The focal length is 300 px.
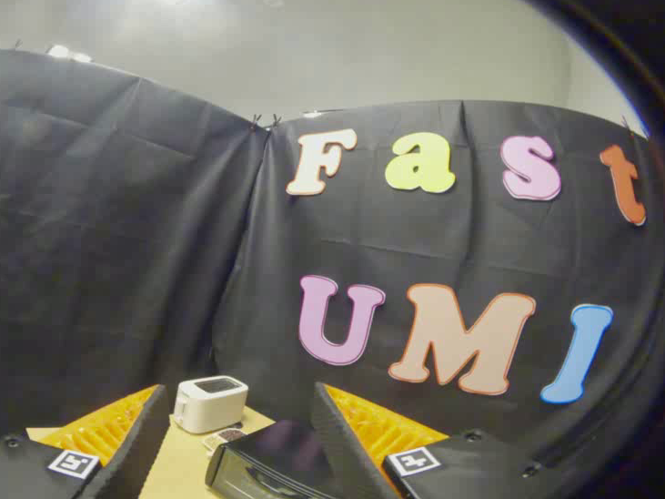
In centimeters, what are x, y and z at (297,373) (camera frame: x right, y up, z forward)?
(-10.0, -49.1, 94.7)

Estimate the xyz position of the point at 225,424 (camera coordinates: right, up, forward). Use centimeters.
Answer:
(-28.4, -60.1, 70.1)

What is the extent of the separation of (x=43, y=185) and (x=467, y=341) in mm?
1356

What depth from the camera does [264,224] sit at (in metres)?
1.20

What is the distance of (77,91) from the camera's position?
2.077 feet

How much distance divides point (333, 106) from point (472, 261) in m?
1.01

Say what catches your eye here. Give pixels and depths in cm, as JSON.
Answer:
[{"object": "white toaster", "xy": [210, 403], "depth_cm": 65.8}, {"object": "oven", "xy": [282, 478], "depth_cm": 36.3}]

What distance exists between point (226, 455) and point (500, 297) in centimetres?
76.4

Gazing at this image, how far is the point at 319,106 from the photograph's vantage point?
1312mm

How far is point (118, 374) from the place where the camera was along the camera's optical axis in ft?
2.48

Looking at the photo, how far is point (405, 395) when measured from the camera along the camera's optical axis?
753 mm

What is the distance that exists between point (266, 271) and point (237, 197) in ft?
1.35

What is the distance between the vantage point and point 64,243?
64.3 cm

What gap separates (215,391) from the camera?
2.498ft

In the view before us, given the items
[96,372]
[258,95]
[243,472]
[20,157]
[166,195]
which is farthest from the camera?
[258,95]

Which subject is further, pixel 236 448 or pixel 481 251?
pixel 481 251

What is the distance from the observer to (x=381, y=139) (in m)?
1.02

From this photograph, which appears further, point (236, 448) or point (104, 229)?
point (104, 229)
